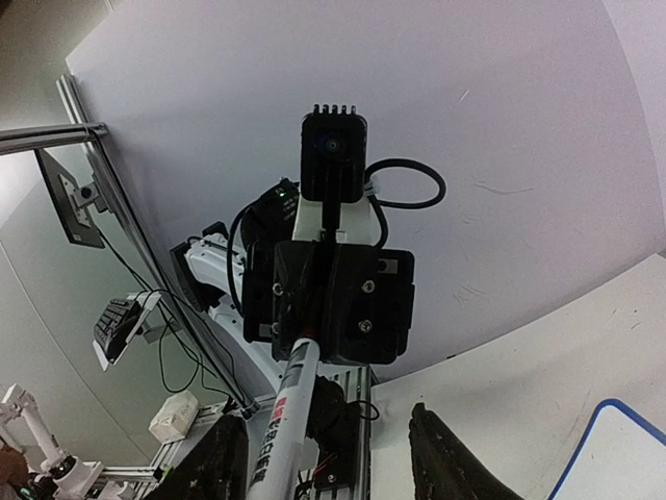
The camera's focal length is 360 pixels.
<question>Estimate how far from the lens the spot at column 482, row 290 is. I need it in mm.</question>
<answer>657 mm or so.</answer>
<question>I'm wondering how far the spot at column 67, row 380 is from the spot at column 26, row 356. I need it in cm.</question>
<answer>~26.7 cm</answer>
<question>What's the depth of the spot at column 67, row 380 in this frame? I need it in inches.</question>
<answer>Close to 47.1 in.</answer>
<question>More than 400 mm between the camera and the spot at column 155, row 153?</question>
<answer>Yes.</answer>
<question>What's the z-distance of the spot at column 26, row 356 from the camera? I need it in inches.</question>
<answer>The spot at column 26, row 356 sits about 47.0 in away.</answer>
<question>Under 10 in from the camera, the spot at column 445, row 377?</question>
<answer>No.</answer>
